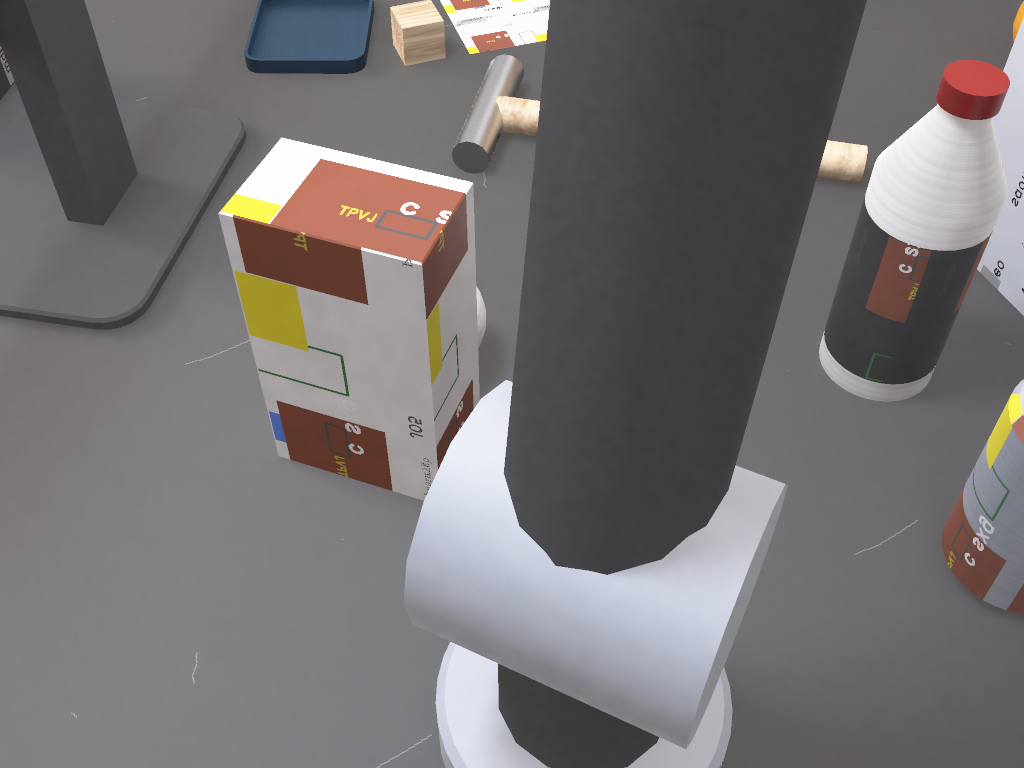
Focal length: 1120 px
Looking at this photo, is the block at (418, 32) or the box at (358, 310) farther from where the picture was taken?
block
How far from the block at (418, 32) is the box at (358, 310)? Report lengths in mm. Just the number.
423
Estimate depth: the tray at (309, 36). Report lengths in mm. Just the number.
895
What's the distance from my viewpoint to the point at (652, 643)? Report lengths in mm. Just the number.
355
